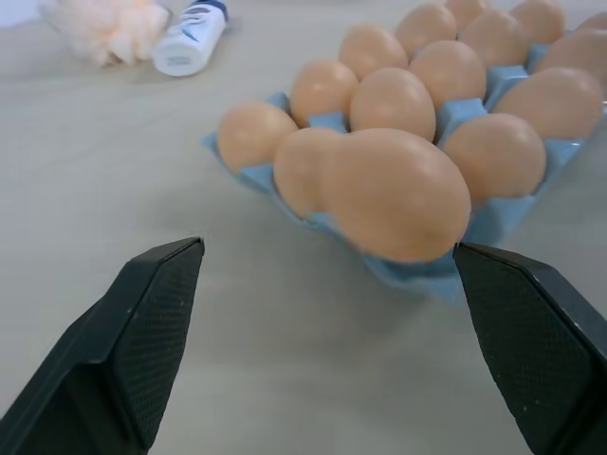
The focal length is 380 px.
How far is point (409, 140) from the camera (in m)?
0.109
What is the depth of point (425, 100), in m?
0.165
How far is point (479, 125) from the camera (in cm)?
14.3
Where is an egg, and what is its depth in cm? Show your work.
Position in the image: (396, 196)
Edges: (329, 163), (465, 230)
Apparent size = sqrt((465 - 329)^2 + (230 - 163)^2) = 152 px
Real size ≈ 4.6 cm
Distance from the camera = focal length * real size / apparent size = 380 * 4.6 / 152 = 11.5 cm
